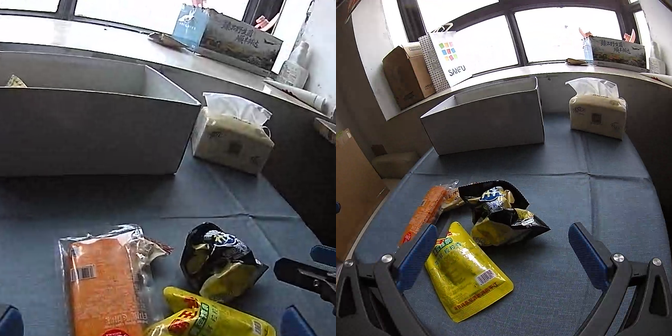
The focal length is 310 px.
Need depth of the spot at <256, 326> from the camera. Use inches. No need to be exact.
approximately 10in
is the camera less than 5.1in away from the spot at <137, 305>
no
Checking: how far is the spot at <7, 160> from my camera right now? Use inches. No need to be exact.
approximately 14in
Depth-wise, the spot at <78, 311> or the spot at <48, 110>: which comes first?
the spot at <78, 311>
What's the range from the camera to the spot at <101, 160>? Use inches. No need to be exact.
approximately 17in
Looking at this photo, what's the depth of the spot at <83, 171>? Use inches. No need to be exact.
approximately 16in
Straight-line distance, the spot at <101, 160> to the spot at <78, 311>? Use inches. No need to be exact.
approximately 9in
